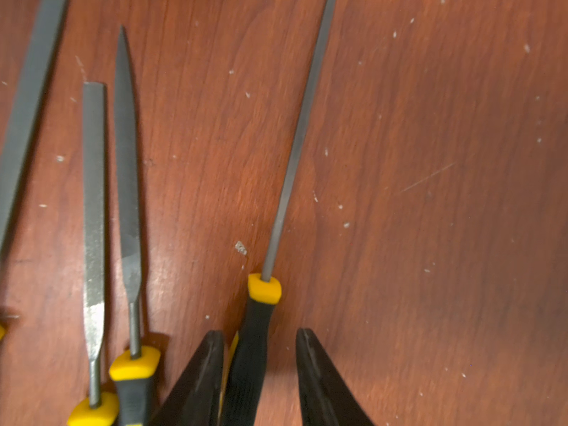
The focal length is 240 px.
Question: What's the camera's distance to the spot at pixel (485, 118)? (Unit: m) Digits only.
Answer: 0.117

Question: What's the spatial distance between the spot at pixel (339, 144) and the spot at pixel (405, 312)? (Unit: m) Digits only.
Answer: 0.082

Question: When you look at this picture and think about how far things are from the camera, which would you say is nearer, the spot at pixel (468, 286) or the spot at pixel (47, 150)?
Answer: spot at pixel (47, 150)

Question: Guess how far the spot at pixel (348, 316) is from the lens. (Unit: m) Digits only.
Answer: 0.114

